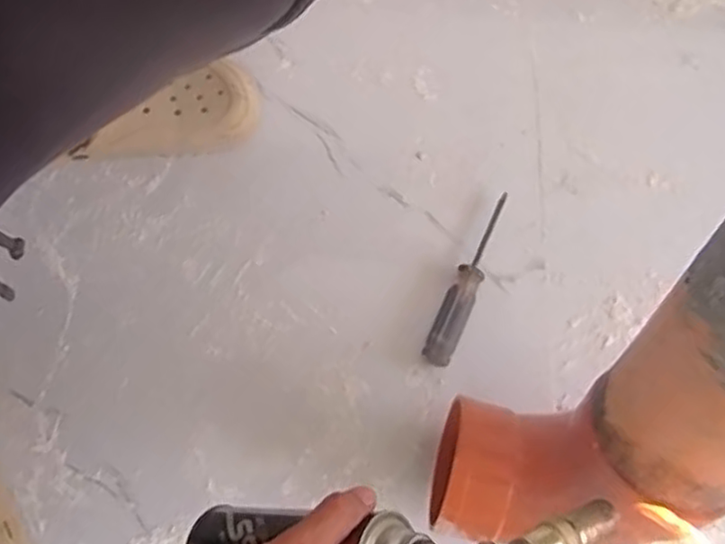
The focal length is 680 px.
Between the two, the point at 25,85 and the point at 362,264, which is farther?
the point at 362,264

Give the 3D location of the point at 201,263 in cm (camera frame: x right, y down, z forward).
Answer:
(-16.8, -1.1, 69.9)

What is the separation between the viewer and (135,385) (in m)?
0.66

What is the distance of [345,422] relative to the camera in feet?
2.20

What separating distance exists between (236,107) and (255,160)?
0.07 m

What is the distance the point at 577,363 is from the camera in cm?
70.0

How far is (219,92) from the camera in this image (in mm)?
682

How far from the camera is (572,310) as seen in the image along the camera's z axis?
0.71 meters

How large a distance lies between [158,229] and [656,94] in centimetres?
58.0

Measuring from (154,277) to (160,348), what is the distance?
0.07 meters

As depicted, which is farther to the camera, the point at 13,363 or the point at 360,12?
the point at 360,12

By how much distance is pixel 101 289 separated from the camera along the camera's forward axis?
2.247 ft

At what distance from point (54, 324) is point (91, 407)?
9.3cm

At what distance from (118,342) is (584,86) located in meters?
0.58

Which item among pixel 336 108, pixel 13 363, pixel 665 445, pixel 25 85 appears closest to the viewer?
pixel 25 85

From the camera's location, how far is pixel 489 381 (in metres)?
0.69

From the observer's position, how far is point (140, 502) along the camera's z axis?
0.64 m

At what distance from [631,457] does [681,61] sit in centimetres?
53.0

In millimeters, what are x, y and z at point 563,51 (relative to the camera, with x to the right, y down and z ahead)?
(232, -257, 781)

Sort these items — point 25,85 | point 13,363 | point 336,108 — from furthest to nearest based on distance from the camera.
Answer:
point 336,108, point 13,363, point 25,85

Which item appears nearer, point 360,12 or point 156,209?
point 156,209

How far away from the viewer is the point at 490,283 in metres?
0.72

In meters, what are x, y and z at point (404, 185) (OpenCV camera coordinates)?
(0.044, -0.095, 0.728)
